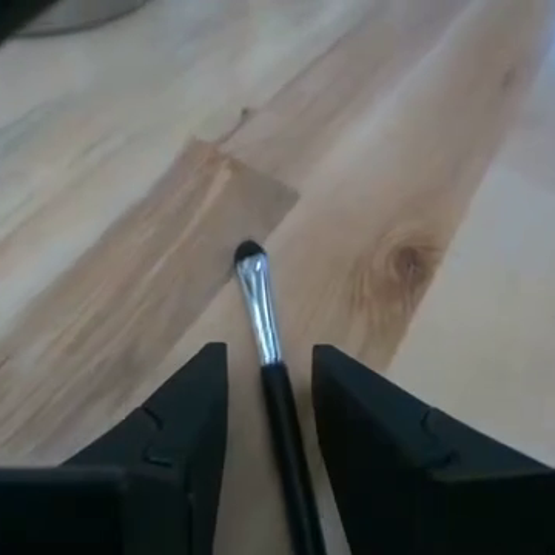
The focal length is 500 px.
Prompt: Estimate how far from the lens the dark handle at 279,400 is.
Response: 108 mm

Prompt: How far is the small-tipped brush from my fingertips?
Response: 34 mm

Prompt: What translation, sideways and vertical only, points the jaws at the dark handle at 279,400?
Response: 1 mm right / 6 mm down

